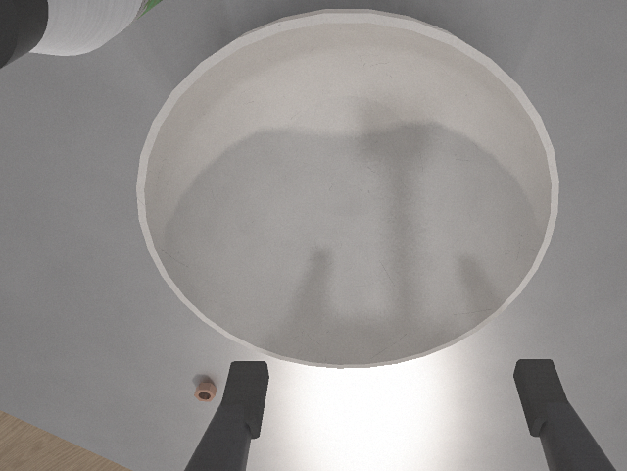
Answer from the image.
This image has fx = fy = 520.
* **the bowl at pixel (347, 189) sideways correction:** Left by 0.6 in.
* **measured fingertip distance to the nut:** 10.7 in.
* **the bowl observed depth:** 11.0 in.
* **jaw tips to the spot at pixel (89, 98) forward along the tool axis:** 6.0 in.
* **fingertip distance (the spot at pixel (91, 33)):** 4.6 in.
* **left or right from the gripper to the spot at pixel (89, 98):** Left.
